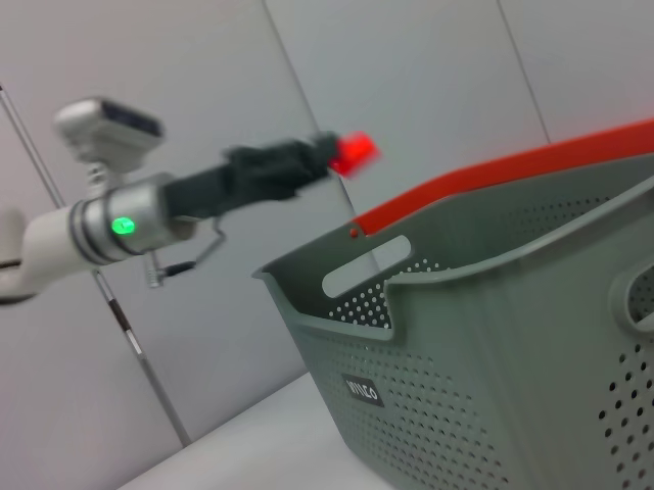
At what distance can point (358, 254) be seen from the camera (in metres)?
0.635

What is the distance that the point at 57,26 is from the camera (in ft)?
2.498

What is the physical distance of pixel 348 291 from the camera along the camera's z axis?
633 mm

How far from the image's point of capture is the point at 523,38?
55.4 centimetres

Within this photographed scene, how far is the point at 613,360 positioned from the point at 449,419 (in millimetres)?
95

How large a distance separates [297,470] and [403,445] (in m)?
0.212

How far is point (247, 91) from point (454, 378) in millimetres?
625

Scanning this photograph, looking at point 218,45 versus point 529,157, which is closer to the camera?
point 529,157

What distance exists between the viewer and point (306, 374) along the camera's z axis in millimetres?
858

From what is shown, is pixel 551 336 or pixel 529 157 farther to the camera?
pixel 529 157

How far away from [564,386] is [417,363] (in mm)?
83

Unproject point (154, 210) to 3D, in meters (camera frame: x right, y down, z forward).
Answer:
(-0.133, -0.027, 0.462)

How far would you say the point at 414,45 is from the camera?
0.671 m

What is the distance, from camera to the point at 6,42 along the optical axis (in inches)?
29.10

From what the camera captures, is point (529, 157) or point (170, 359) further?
point (170, 359)

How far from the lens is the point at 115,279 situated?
77.7 centimetres

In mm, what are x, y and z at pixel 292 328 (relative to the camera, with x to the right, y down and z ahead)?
(-34, 68, 515)
